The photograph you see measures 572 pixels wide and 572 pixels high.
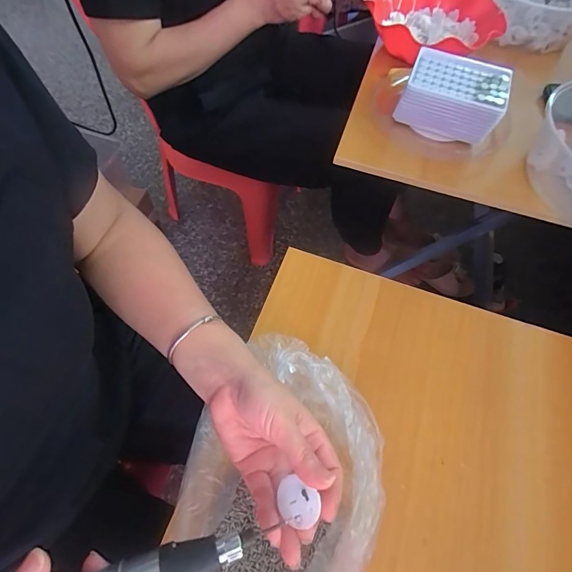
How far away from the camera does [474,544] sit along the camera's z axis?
33.1 cm

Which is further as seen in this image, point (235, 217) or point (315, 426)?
point (235, 217)

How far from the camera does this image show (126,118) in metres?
1.553

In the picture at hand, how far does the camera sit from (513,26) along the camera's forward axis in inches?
28.90

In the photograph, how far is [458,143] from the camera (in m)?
0.548

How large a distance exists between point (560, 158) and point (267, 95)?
504mm

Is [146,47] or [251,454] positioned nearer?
[251,454]

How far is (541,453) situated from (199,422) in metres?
0.335

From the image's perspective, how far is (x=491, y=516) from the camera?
1.117 feet

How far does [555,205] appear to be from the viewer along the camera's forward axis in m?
0.505

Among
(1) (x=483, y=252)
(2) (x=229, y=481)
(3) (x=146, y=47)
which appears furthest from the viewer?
(1) (x=483, y=252)

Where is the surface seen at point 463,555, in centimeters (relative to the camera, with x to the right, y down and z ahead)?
(15.6, 23.6, 32.6)

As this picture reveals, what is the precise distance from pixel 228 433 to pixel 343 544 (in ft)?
0.369

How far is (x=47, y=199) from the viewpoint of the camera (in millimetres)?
225

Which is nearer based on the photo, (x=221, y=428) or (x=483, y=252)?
(x=221, y=428)

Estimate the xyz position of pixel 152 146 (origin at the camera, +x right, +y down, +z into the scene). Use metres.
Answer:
(-0.522, -0.545, 1.452)

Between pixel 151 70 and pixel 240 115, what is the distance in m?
0.168

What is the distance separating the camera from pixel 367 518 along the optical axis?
10.79 inches

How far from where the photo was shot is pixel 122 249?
1.115 ft

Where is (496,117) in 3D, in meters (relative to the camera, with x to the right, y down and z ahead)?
(0.283, -0.227, 0.500)

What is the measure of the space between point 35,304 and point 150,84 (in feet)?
1.913

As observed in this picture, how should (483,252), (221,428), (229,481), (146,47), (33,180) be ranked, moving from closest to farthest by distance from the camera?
(33,180) < (221,428) < (229,481) < (146,47) < (483,252)

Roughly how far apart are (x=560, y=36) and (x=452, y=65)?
40.9 centimetres
